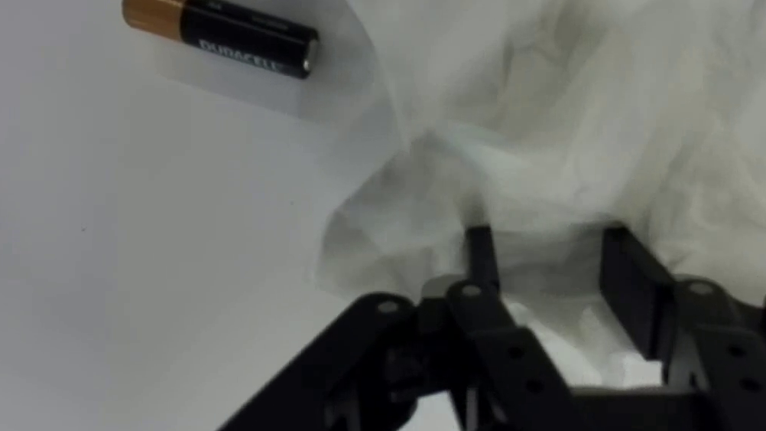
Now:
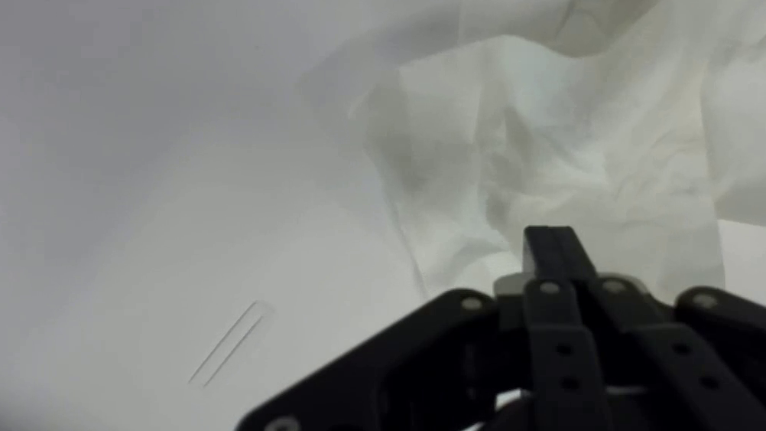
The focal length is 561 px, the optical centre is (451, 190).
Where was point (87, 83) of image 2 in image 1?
[147, 296]
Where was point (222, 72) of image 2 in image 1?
[268, 242]
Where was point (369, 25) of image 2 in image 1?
[399, 140]
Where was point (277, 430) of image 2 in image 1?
on the gripper
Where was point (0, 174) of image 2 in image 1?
[102, 409]
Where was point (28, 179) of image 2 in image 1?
[128, 405]
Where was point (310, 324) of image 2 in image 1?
out of view
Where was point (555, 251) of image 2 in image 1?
on the gripper
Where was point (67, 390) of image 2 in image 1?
out of view
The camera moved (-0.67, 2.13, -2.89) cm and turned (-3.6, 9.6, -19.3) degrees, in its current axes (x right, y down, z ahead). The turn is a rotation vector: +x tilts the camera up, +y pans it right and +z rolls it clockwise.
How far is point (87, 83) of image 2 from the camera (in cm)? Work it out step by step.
In image 1: (147, 296)
Lens distortion: small
Corrected for the turn = (147, 296) rotated by (3.6, -9.6, 19.3) degrees = (0, 136)
Parallax in x = 0 − 87 = -87 px
Pixels from centre = 0 − 451 = -451 px
Depth = (focal length × move right − pixels from centre × move ahead) ÷ parallax = (561 × (-0.67) − (-451) × (-2.89)) ÷ (-87) = (-375.87 − 1303.39) ÷ (-87) = -1679.26 ÷ (-87) = 19.3 cm
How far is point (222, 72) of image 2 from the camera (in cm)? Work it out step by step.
In image 1: (268, 242)
Lens distortion: small
Corrected for the turn = (268, 242) rotated by (3.6, -9.6, 19.3) degrees = (157, 125)
Parallax in x = 157 − 222 = -65 px
Pixels from centre = 157 − 451 = -294 px
Depth = (focal length × move right − pixels from centre × move ahead) ÷ parallax = (561 × (-0.67) − (-294) × (-2.89)) ÷ (-65) = (-375.87 − 849.66) ÷ (-65) = -1225.53 ÷ (-65) = 18.9 cm
